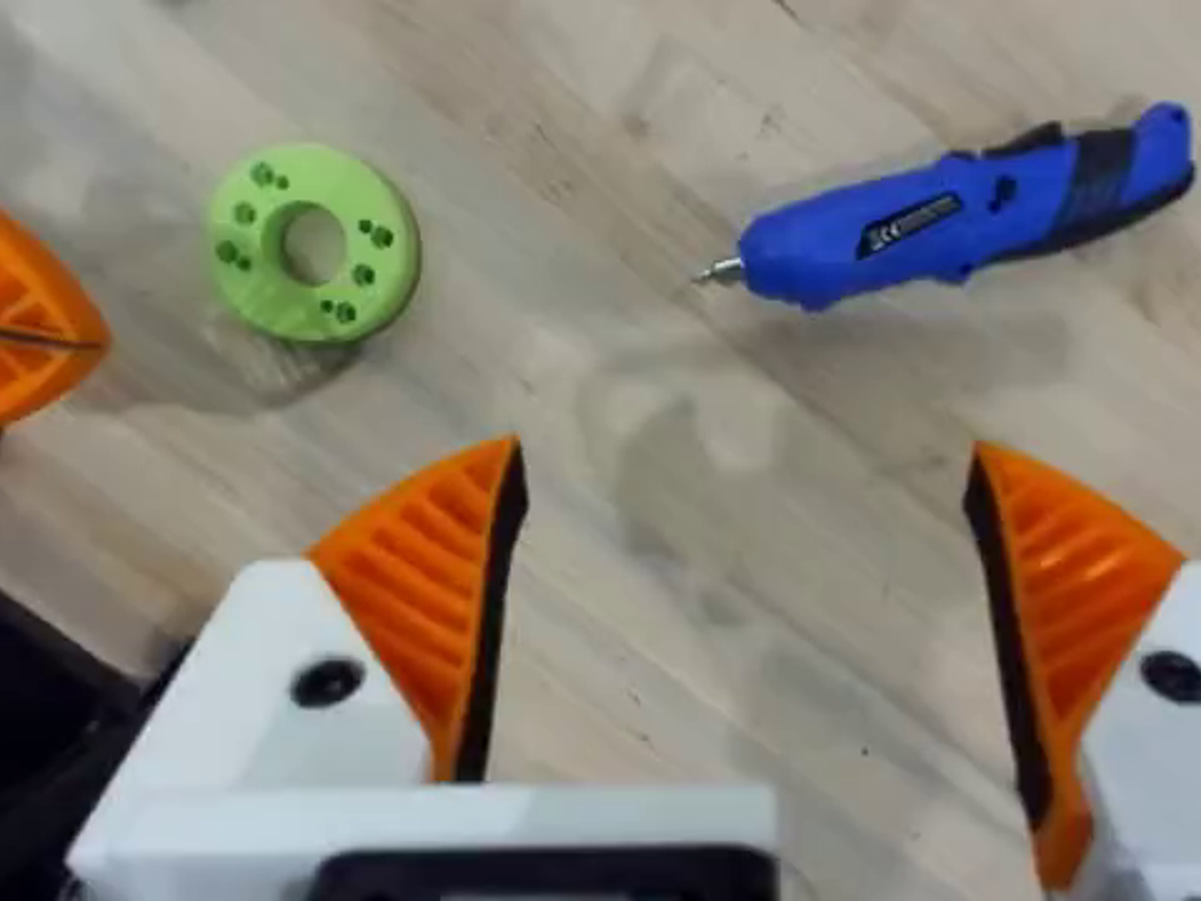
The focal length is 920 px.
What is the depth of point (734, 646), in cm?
46.1
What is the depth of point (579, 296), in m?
0.436
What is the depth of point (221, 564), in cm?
45.0
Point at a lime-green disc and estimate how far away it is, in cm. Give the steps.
Location: (288, 178)
Edges: (211, 244), (419, 244)
Span in pixels = 419 - 211 = 208 px
True span: about 9.2 cm
Distance from the camera = focal length * true span / span in pixels = 920 * 9.2 / 208 = 40.7 cm
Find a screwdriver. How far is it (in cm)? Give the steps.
Location: (1029, 198)
Edges: (745, 284), (1189, 143)
Span in pixels = sqrt((1189 - 745)^2 + (284 - 143)^2) = 466 px
True span: about 20.1 cm
Distance from the camera = focal length * true span / span in pixels = 920 * 20.1 / 466 = 39.7 cm
